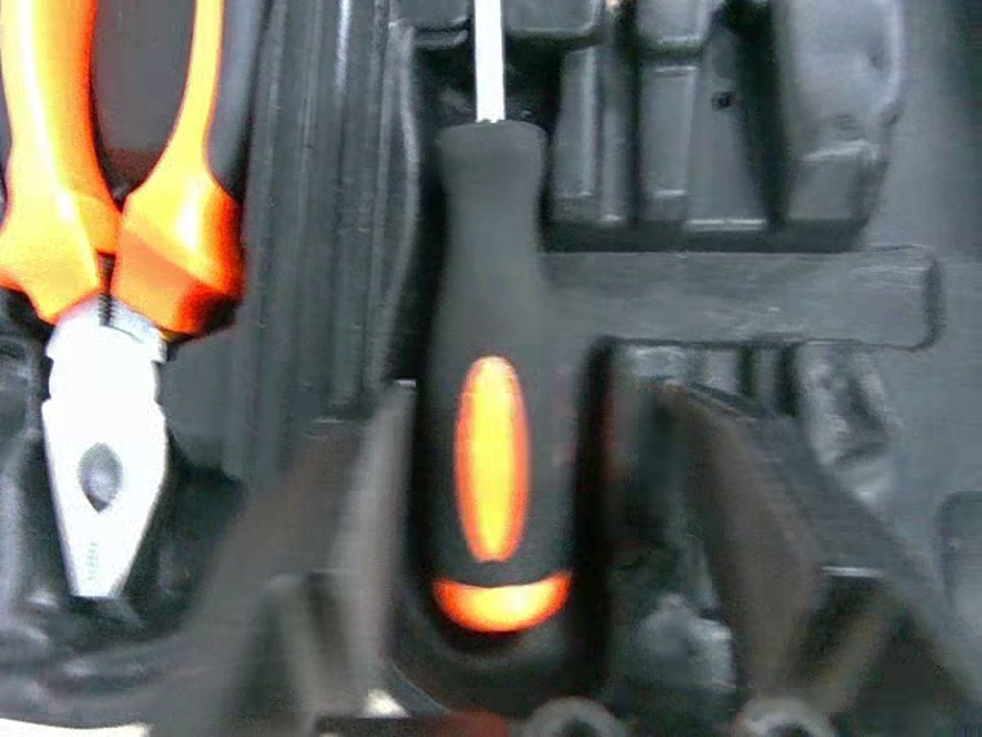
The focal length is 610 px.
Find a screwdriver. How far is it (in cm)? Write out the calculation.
Position in the image: (487, 459)
Edge pixels: (476, 122), (507, 631)
Span in pixels = sqrt((507 - 476)^2 + (631 - 122)^2) = 510 px
Physical span: about 8.2 cm
Depth = focal length * physical span / span in pixels = 610 * 8.2 / 510 = 9.8 cm
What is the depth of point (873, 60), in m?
0.099
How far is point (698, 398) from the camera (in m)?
0.099
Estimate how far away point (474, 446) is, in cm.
9.1
